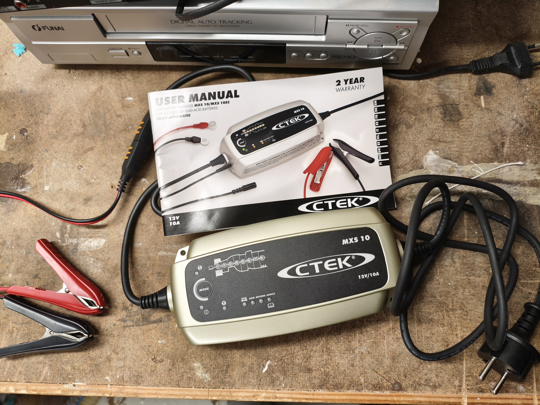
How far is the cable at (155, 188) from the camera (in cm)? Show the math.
Edges: (220, 64), (130, 301)
Actual size ≈ 22.8 cm
Size in pixels = sqrt((220 - 130)^2 + (301 - 64)^2) = 254 px
Focal length ≈ 410 px
Distance from the camera = focal length * actual size / size in pixels = 410 * 22.8 / 254 = 36.8 cm
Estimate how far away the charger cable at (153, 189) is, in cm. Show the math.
Edges: (223, 64), (132, 303)
Actual size ≈ 23.0 cm
Size in pixels = sqrt((223 - 132)^2 + (303 - 64)^2) = 256 px
Distance from the camera = focal length * actual size / size in pixels = 410 * 23.0 / 256 = 36.8 cm
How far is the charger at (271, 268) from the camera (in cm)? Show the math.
Edges: (168, 299), (402, 252)
Actual size ≈ 19.8 cm
Size in pixels = sqrt((402 - 168)^2 + (299 - 252)^2) = 239 px
Distance from the camera = focal length * actual size / size in pixels = 410 * 19.8 / 239 = 34.0 cm
